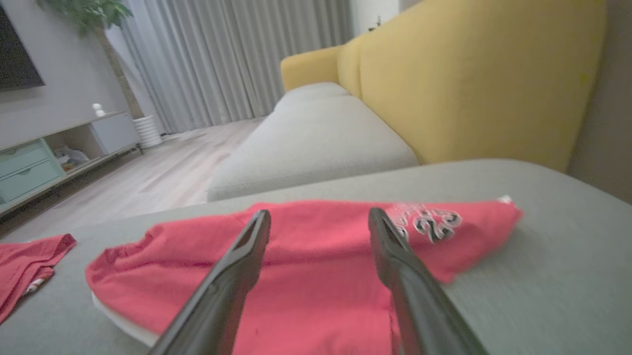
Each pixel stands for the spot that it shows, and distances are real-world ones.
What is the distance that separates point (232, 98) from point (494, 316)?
12.420 ft

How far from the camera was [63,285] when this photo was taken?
0.283 metres

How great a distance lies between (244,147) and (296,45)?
2.954 metres

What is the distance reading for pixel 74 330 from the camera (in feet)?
0.720

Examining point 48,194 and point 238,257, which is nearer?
point 238,257

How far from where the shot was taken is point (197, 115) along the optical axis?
11.432 feet

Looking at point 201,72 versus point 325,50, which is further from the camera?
point 201,72

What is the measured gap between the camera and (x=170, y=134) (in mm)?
3557

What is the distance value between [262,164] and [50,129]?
2695 millimetres

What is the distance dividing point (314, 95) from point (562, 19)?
58.08 inches

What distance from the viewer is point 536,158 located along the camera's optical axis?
20.53 inches

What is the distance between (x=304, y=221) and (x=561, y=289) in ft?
0.688

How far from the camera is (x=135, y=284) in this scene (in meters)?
0.200

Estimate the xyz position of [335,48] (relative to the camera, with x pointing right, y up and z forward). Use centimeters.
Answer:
(19.8, 151.6, 245.0)

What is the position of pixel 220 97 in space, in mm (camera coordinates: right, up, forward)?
(-1338, 1408, 3390)

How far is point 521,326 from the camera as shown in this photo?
163mm

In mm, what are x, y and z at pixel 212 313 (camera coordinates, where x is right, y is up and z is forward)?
(-28, -32, 65)

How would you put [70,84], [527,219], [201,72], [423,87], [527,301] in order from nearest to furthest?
[527,301] → [527,219] → [423,87] → [70,84] → [201,72]

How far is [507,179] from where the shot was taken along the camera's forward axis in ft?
1.102

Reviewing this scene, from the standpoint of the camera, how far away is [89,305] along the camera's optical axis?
0.245 m

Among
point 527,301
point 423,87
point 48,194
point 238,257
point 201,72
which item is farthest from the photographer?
point 201,72

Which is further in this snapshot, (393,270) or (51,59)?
(51,59)

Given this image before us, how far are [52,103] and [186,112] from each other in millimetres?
1525
